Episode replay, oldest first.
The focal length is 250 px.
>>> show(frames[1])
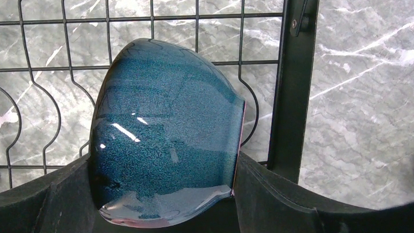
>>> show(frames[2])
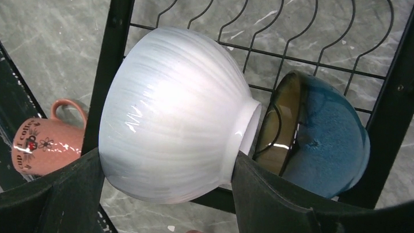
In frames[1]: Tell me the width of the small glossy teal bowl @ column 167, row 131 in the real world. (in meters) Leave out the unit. 0.072
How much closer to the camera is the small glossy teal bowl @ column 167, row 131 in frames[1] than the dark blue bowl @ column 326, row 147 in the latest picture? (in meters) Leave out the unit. 0.057
